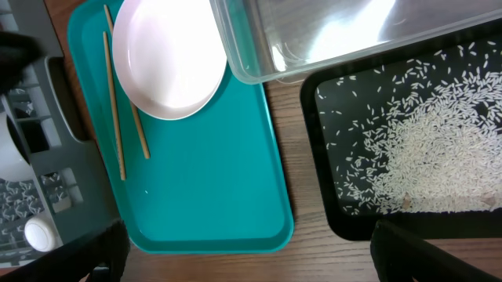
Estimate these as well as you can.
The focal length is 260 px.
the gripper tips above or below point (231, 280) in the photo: Above.
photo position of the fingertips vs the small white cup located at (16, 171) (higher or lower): Lower.
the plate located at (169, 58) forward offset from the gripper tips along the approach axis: 11.8 in.
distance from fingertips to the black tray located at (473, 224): 11.1 in.
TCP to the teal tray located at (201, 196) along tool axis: 9.5 in.
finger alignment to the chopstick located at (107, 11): Left 8.5 in, then up 3.5 in.
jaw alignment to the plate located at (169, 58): Left 4.4 in, then up 1.1 in.
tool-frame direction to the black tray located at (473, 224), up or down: Down.
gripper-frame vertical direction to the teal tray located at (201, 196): Down.
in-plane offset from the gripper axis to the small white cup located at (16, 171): Left 13.2 in, then down 4.8 in.
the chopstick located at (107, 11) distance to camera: 15.0 in.
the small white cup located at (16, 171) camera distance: 14.3 in.
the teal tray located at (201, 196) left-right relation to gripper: Left.
